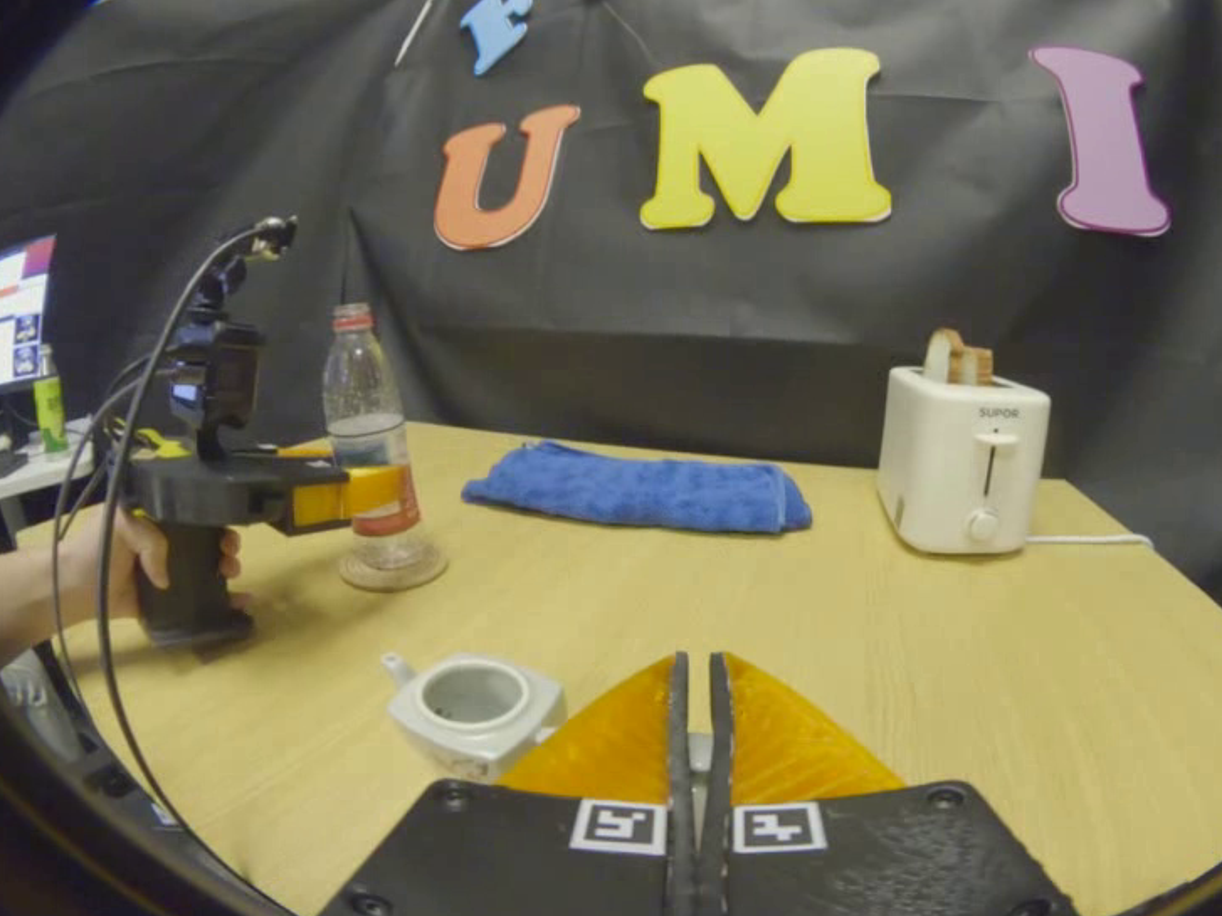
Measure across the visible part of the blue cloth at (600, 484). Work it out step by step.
Real size ≈ 35.0 cm
Edges: (488, 474), (805, 505)
Apparent size = √((805 - 488)² + (505 - 474)²) = 319 px
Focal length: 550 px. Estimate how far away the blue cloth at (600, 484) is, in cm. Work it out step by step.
Depth = focal length × real size / apparent size = 550 × 35.0 / 319 = 60.3 cm
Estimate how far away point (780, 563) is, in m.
0.456
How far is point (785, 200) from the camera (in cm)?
67.3
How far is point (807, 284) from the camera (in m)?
0.695
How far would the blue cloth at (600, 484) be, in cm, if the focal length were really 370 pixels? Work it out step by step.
Depth = focal length × real size / apparent size = 370 × 35.0 / 319 = 40.6 cm
